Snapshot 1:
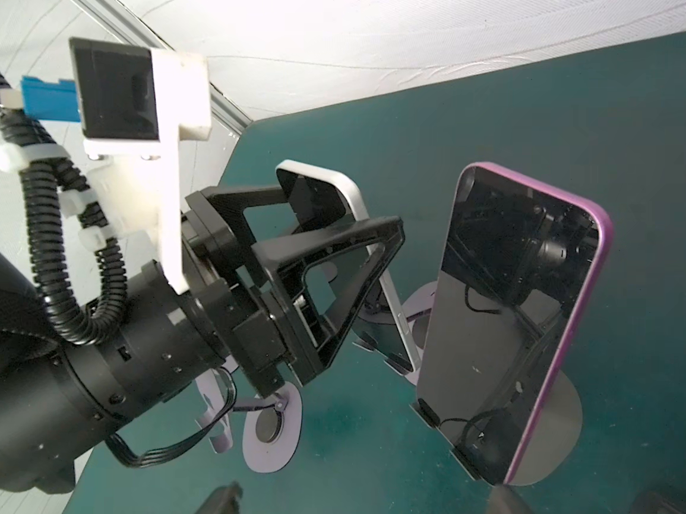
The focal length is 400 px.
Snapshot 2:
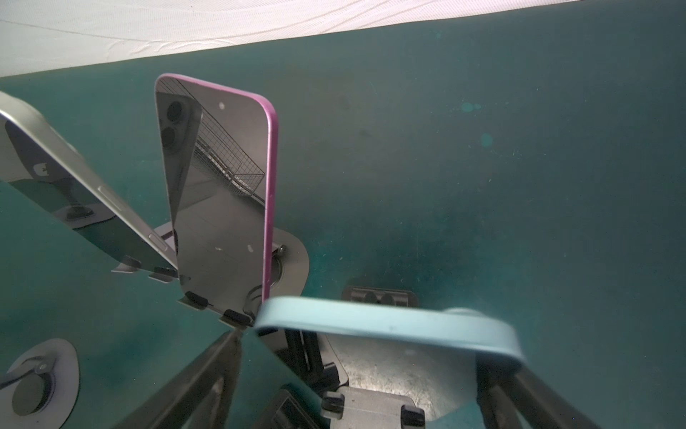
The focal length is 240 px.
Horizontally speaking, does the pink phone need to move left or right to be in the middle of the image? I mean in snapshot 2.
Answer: right
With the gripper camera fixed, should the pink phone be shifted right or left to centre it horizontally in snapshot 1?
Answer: left
